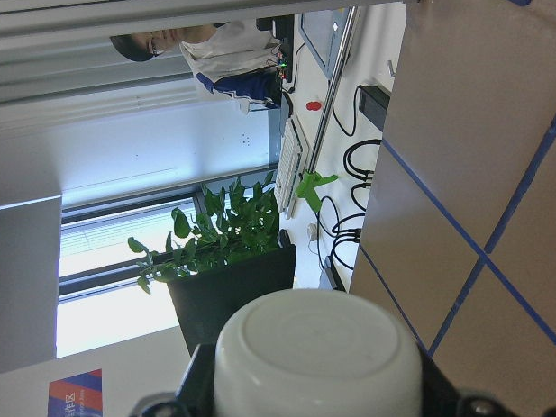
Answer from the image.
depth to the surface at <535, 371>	43.4 centimetres.
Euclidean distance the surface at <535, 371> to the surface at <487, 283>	10.0 centimetres.
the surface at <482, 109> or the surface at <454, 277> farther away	The surface at <454, 277>.
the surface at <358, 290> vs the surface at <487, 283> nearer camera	The surface at <487, 283>.
